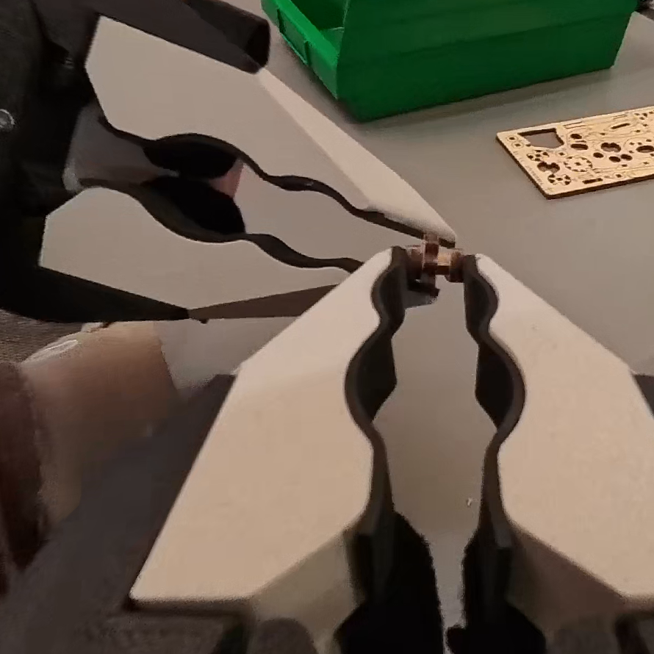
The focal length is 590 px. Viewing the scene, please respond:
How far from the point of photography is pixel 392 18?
1.368 ft

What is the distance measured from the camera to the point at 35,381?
385 mm

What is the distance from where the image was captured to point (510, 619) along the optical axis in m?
0.218

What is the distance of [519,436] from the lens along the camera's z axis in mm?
79

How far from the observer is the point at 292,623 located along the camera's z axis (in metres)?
0.063

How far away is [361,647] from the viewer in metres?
0.222

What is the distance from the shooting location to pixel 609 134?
43.5 cm

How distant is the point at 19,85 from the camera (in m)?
0.161
